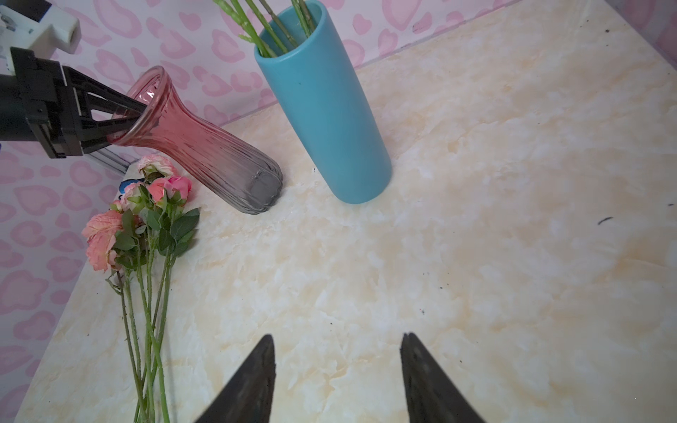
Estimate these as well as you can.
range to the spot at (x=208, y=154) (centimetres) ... 33
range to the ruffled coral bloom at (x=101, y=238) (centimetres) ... 43
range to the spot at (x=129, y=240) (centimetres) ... 47
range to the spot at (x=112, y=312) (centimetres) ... 47
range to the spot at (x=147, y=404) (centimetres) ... 35
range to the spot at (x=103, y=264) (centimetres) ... 44
